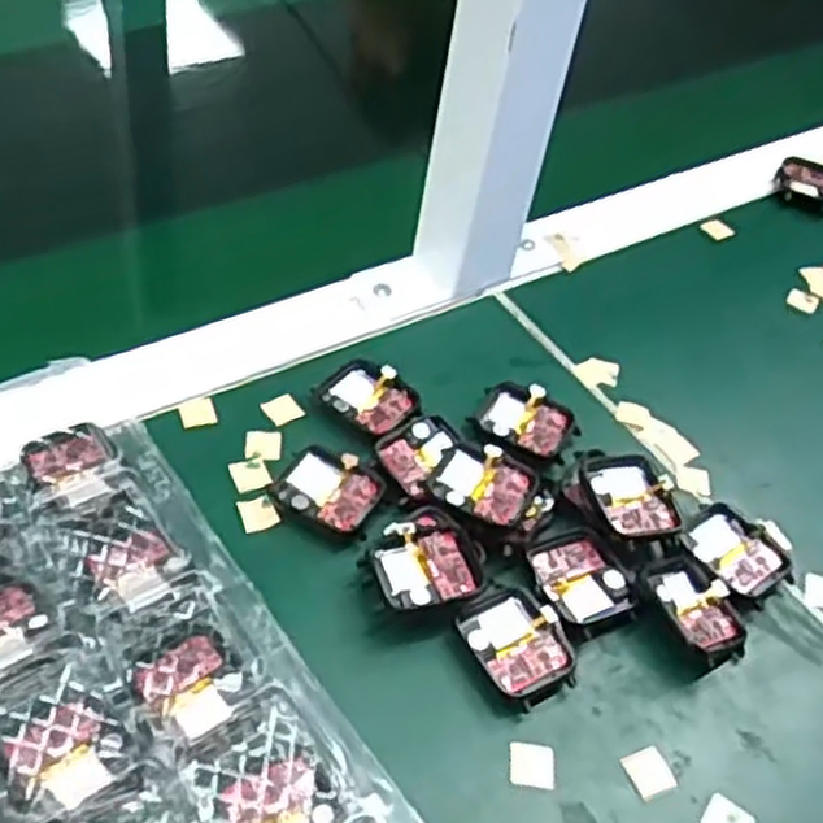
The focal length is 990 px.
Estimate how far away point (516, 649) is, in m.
0.38
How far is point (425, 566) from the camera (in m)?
0.39
